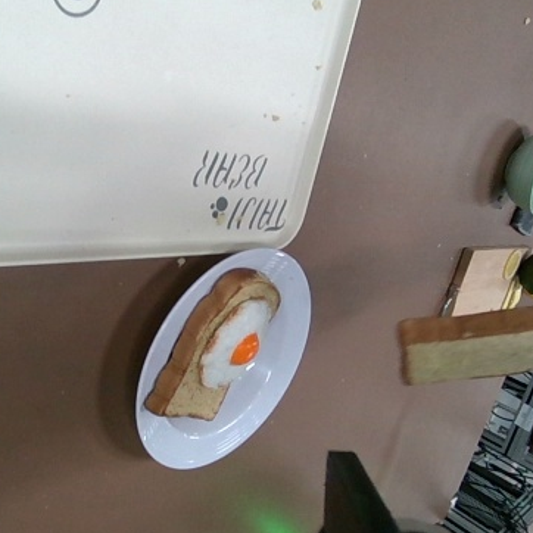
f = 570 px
What direction, left or right, puts the gripper in line with the plate at 237,429? For the plate at 237,429, it's right.
what is distance of the plate at 237,429 to the camera 57.3 centimetres, roughly.
